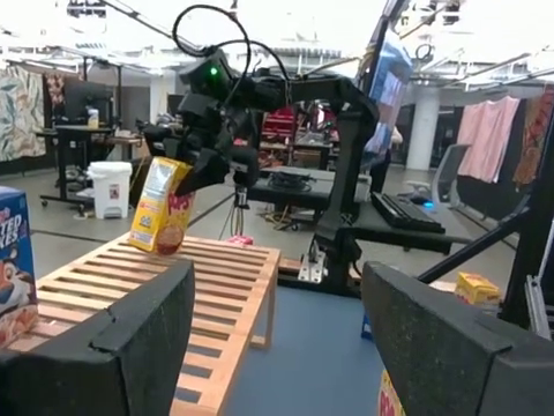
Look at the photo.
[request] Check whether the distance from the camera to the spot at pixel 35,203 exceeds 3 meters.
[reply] yes
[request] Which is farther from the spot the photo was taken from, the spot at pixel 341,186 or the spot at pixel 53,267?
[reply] the spot at pixel 53,267
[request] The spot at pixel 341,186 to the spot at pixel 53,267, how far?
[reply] 2.63 meters
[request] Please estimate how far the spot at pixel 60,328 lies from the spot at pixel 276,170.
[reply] 1.17 meters
